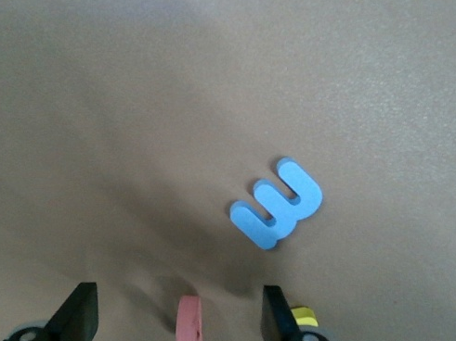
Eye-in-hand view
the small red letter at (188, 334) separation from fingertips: 1.8 centimeters
